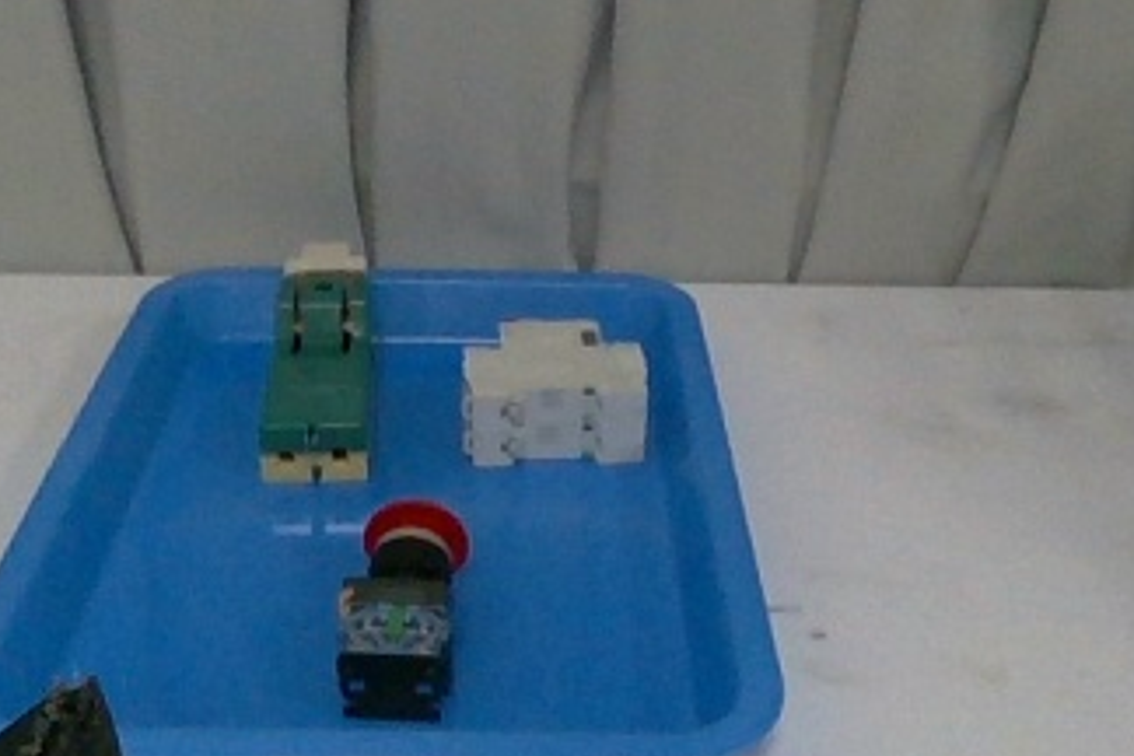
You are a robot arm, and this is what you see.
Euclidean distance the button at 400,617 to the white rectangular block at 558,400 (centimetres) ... 14.7
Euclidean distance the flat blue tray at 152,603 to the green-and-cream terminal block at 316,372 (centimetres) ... 13.5
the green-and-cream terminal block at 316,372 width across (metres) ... 0.044
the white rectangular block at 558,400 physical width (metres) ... 0.077
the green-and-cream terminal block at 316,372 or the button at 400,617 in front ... button
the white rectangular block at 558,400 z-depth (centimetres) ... 58.1
